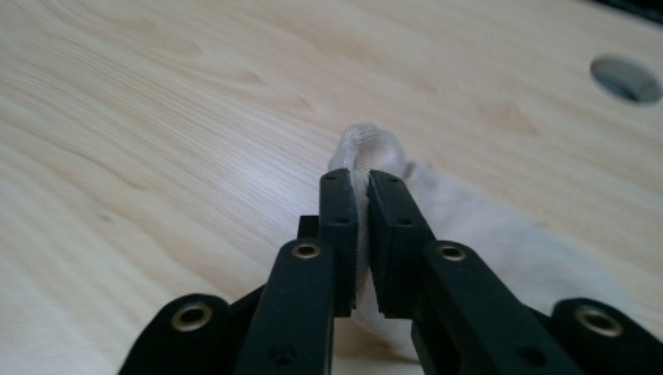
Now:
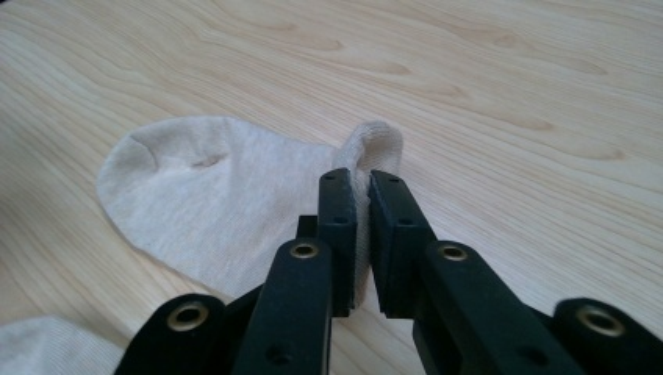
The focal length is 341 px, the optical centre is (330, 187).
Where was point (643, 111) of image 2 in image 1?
[456, 129]
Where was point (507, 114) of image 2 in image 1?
[344, 128]
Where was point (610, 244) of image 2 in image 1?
hidden
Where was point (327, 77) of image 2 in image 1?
[178, 83]
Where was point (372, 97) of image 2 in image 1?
[221, 106]
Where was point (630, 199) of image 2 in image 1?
[430, 208]
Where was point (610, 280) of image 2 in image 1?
hidden
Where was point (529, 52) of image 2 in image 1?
[375, 67]
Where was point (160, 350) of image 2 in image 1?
on the gripper
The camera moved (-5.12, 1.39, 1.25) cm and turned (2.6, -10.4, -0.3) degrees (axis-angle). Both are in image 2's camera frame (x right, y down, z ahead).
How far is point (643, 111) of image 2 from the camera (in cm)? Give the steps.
Match in image 1: (456, 129)
Lens distortion: small
With the camera's turn undone = (456, 129) rotated by (-2.6, 10.4, 0.3) degrees = (531, 141)
Disparity in x = 531 - 643 = -112 px
Pixels from centre = 531 - 330 = 201 px
Depth = (focal length * move right - pixels from centre * move ahead) / disparity = (341 * (-5.12) - 201 * 1.25) / (-112) = (-1745.92 - 251.25) / (-112) = -1997.17 / (-112) = 17.8 cm
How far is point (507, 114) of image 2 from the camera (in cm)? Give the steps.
Match in image 1: (344, 128)
Lens distortion: small
With the camera's turn undone = (344, 128) rotated by (-2.6, 10.4, 0.3) degrees = (407, 143)
Disparity in x = 407 - 507 = -100 px
Pixels from centre = 407 - 330 = 77 px
Depth = (focal length * move right - pixels from centre * move ahead) / disparity = (341 * (-5.12) - 77 * 1.25) / (-100) = (-1745.92 - 96.25) / (-100) = -1842.17 / (-100) = 18.4 cm
